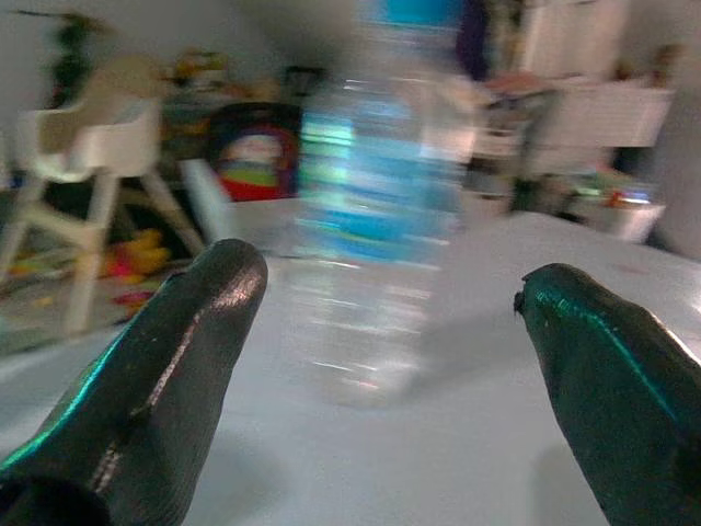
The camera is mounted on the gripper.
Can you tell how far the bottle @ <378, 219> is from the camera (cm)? about 18.2 cm
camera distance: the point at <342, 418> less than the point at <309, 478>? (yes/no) no
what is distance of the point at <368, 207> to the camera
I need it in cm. about 18.1 cm
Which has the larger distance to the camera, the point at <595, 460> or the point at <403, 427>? the point at <403, 427>
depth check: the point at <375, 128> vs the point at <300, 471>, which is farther the point at <300, 471>
